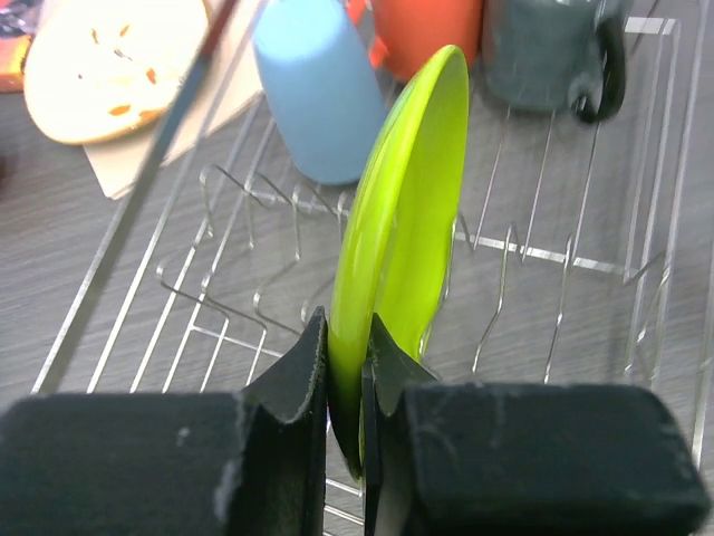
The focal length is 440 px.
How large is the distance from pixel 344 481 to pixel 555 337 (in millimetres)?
164

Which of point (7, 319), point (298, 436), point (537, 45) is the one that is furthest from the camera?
point (7, 319)

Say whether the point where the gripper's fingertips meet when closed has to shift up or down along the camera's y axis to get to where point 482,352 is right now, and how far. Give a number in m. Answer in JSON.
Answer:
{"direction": "down", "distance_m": 0.036}

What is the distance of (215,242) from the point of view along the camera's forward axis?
354 mm

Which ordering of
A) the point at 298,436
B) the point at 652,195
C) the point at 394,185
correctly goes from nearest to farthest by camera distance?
1. the point at 298,436
2. the point at 394,185
3. the point at 652,195

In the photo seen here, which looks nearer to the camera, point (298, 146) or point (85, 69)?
point (298, 146)

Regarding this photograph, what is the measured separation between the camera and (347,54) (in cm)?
23.4

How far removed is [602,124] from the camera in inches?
12.72

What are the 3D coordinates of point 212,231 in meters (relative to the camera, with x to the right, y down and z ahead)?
(-0.118, -0.031, 0.355)

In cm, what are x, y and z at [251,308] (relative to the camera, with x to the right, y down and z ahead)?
(-8.0, 2.9, 33.0)

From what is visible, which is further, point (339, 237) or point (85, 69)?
point (85, 69)

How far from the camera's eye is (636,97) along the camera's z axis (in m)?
0.33

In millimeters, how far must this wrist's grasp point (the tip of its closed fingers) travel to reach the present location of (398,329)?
62

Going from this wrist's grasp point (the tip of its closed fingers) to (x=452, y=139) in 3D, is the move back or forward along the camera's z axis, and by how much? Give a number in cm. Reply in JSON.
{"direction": "forward", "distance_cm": 4.2}

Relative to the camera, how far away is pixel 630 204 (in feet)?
0.99

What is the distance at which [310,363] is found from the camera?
0.328ft

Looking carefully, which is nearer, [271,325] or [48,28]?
[271,325]

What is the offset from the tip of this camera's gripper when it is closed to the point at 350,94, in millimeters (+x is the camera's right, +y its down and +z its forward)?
(-1, -119, 101)

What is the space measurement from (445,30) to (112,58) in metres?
0.34

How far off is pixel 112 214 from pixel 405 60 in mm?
280

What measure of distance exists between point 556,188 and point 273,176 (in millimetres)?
219

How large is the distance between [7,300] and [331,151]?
1.048 ft

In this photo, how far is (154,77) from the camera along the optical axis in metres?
0.41

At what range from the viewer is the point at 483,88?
0.35 metres

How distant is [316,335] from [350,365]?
0.02 m

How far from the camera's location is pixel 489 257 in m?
0.31

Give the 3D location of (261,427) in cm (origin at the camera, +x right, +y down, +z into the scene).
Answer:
(-0.9, 1.4, 4.0)
